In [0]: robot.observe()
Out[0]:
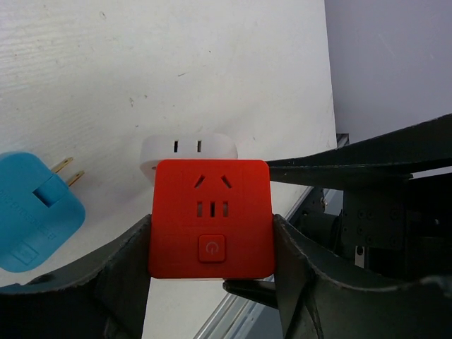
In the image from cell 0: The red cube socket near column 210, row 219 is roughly 5.8 cm across.
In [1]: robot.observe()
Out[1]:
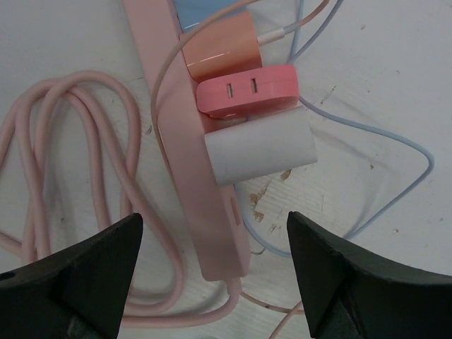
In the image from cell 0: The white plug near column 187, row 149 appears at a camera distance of 15.0 cm.
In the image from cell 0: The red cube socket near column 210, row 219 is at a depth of 13.4 cm.
